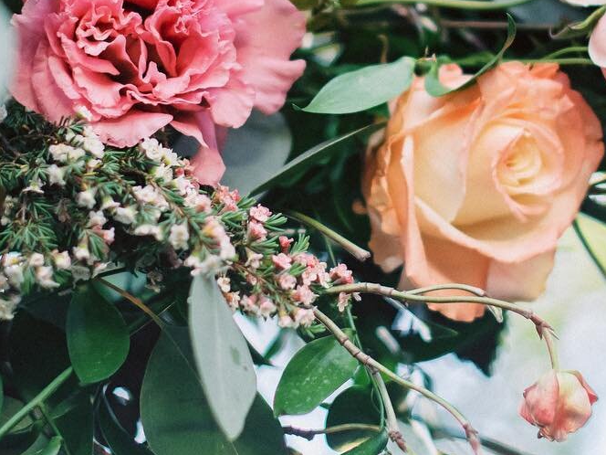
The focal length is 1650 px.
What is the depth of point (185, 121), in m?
0.396
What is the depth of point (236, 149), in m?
0.415
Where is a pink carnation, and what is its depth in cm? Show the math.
Location: (156, 37)
Edges: (16, 18), (303, 63)
Apparent size = √((303 - 16)² + (63 - 18)²) = 291 px
True size ≈ 6.9 cm
Depth = focal length · true size / apparent size = 1650 · 6.9 / 291 = 39.1 cm
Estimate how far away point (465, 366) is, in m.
0.461
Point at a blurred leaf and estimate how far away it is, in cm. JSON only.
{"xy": [203, 434], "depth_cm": 39.2}
